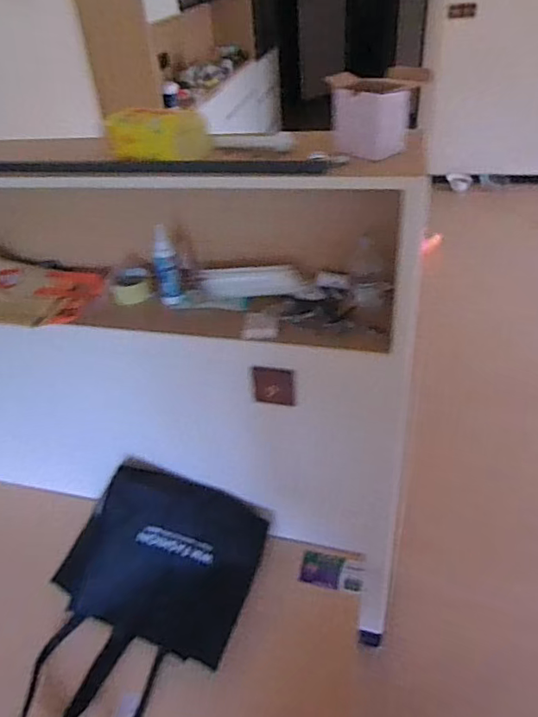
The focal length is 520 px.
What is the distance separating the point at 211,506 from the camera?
1.260 meters

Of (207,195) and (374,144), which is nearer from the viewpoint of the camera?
(374,144)

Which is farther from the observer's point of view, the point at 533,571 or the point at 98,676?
the point at 533,571

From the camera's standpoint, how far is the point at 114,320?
113.9 cm

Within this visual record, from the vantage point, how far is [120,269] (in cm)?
111.2

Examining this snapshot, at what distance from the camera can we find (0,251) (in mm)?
1199

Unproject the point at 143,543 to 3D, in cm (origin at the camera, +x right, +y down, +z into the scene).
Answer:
(-29.2, 42.3, 124.2)

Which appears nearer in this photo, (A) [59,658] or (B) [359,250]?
(B) [359,250]

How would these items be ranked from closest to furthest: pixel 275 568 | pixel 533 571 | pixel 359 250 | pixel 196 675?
1. pixel 359 250
2. pixel 196 675
3. pixel 275 568
4. pixel 533 571

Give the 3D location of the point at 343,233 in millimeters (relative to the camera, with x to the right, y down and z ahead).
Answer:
(147, -252, 1025)

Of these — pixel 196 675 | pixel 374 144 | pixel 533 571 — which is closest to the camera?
pixel 374 144

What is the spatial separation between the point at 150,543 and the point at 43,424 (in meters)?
0.556

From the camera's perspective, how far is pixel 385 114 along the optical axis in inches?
28.78

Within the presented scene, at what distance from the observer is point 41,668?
1110mm

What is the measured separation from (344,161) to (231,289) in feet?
1.319

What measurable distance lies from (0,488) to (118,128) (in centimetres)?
106.5

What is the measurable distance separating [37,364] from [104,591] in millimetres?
622

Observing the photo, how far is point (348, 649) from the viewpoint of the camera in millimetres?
1169

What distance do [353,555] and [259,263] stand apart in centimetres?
73.5

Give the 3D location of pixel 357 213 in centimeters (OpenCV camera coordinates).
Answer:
(17.2, -28.5, 100.0)

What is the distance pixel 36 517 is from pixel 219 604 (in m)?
0.597

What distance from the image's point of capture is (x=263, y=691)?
112.8cm

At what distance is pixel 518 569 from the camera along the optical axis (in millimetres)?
1938
